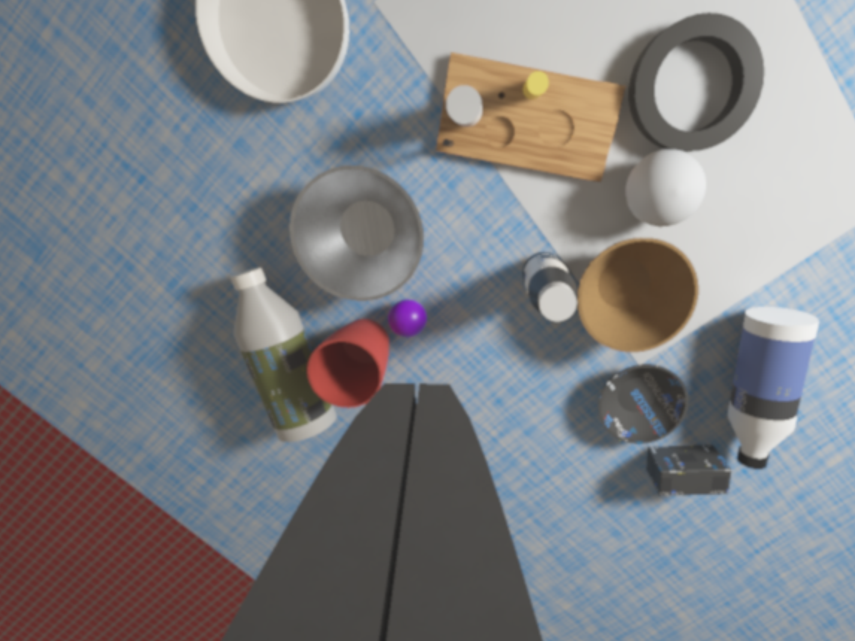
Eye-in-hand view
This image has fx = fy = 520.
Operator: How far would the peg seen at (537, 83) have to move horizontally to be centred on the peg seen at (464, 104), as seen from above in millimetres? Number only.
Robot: 62
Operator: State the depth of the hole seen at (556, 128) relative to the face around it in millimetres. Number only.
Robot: 3
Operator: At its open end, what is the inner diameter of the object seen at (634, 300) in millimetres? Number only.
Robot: 105
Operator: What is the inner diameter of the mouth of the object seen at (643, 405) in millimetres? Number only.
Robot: 89
